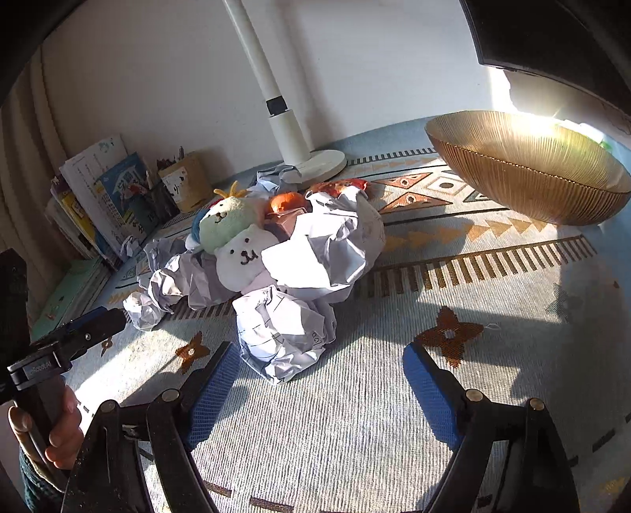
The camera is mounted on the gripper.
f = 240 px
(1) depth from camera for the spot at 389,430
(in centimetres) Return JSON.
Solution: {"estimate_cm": 10.5}
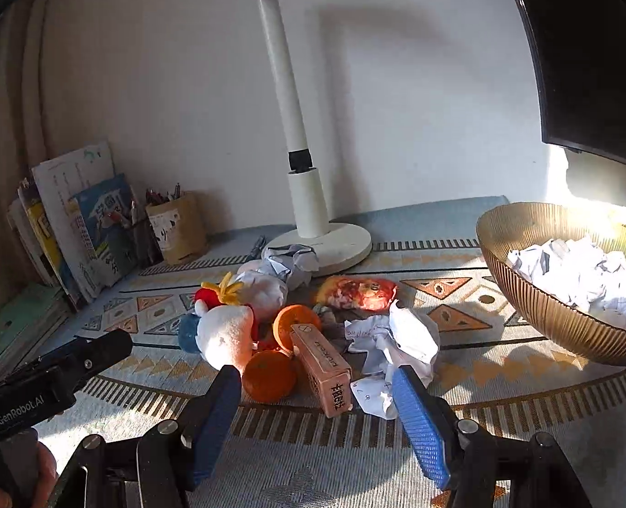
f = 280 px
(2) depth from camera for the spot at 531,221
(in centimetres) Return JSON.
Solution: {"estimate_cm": 28.4}
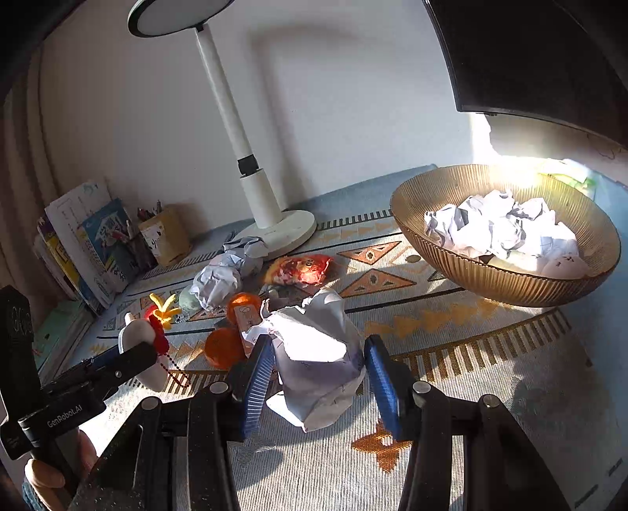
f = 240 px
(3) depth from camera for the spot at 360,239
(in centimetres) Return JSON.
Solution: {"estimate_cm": 33.0}
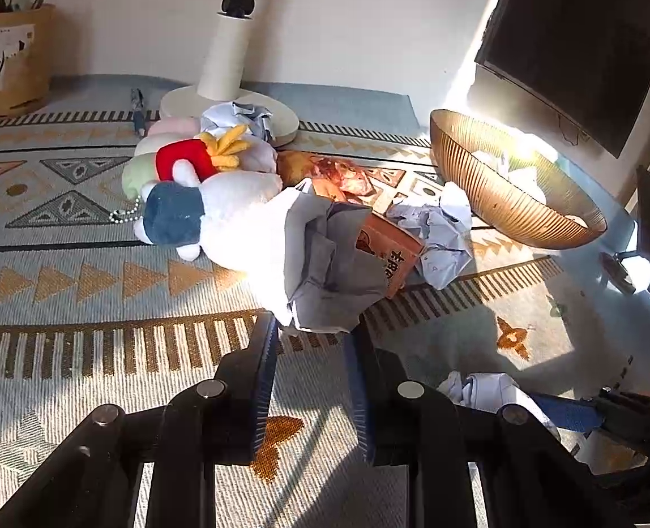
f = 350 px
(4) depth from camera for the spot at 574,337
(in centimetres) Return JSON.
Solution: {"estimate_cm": 26.4}
